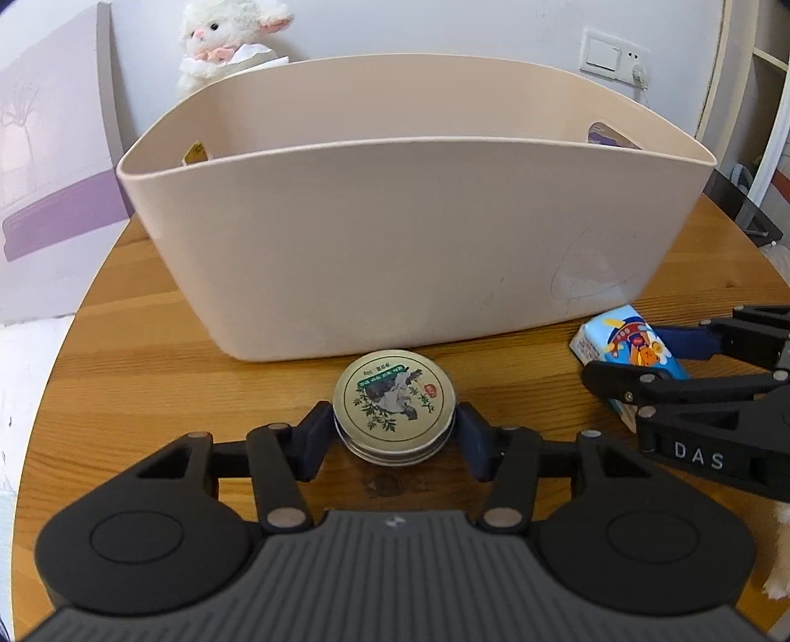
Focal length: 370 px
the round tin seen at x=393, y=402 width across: 0.048 metres.
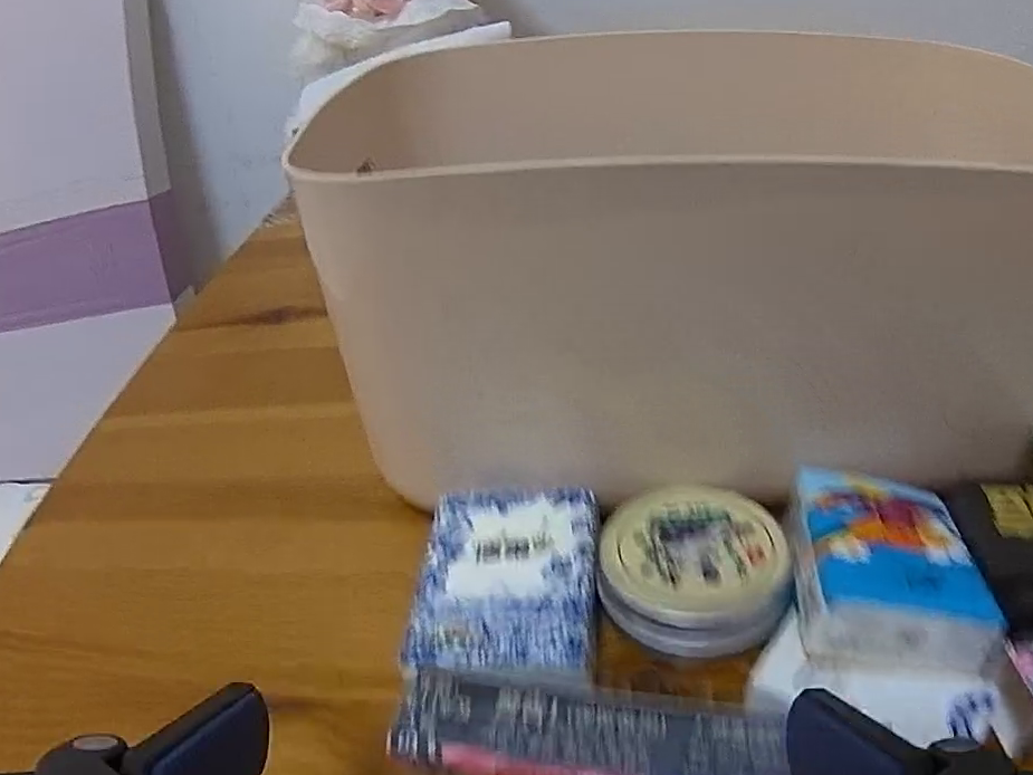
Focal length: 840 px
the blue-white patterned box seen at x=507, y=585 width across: 0.046 metres.
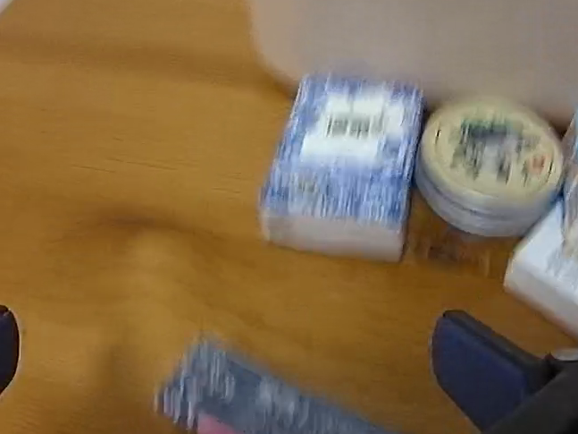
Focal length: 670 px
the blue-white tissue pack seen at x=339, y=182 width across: 0.045 metres.
